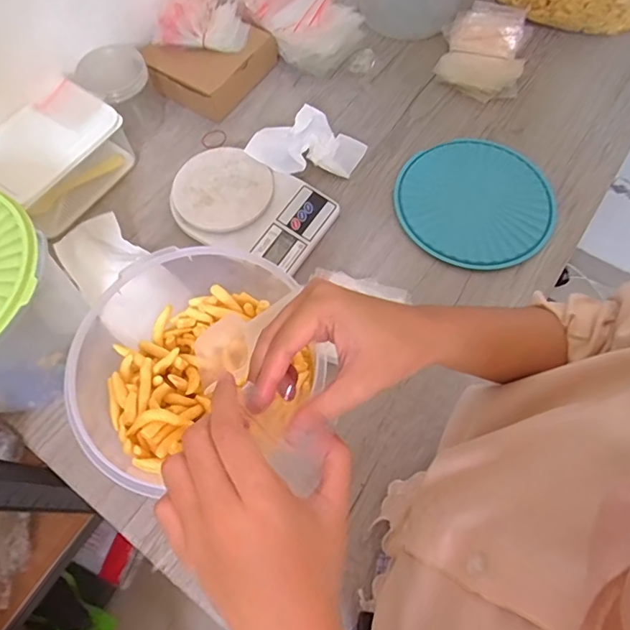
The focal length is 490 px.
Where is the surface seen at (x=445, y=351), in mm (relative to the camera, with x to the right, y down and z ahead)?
(78, 21, 299)

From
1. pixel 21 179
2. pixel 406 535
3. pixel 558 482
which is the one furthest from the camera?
pixel 21 179

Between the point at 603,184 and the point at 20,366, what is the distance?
81.4 centimetres

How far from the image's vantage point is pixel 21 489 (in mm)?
557

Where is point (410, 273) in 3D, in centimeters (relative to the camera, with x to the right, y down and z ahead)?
(12.2, -5.6, 63.2)

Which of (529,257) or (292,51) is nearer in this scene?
(529,257)

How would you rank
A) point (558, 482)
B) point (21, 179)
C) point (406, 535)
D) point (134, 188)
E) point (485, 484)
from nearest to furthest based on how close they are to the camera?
point (558, 482), point (485, 484), point (406, 535), point (21, 179), point (134, 188)

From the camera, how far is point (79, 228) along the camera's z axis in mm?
631

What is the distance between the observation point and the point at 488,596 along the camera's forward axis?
260 millimetres

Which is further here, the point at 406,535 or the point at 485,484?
the point at 406,535

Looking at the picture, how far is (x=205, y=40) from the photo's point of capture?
2.338 feet

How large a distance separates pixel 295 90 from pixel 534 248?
17.08 inches

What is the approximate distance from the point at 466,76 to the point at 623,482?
2.230ft

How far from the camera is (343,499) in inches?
10.63

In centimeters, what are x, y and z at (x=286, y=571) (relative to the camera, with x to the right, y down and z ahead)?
(-1.4, 11.9, 23.7)

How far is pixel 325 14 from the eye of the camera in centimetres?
74.1

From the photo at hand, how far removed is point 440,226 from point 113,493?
1.709ft

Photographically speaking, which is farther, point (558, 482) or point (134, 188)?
point (134, 188)

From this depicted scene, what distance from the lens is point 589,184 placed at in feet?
2.313

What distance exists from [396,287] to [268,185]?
0.220 m

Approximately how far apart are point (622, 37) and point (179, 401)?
2.993 ft

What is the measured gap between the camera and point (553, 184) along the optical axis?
0.692 metres

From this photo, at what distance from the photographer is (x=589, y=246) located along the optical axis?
1.364 m
